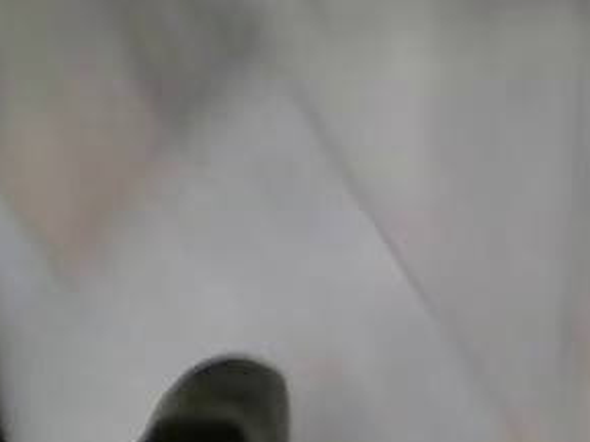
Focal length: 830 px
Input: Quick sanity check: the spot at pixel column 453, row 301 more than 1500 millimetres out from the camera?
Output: no
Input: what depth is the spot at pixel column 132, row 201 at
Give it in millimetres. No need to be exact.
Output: The depth is 657 millimetres.
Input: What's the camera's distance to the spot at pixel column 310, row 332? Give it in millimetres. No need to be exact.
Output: Roughly 642 millimetres from the viewpoint.
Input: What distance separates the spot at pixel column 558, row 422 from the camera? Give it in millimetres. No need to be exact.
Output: It's 618 millimetres away.
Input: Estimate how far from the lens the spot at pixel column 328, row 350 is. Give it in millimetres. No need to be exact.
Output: 640 millimetres or so.
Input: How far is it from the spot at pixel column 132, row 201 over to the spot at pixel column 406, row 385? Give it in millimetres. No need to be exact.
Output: Close to 256 millimetres.
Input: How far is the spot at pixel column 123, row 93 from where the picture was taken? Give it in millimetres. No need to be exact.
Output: The depth is 660 millimetres.
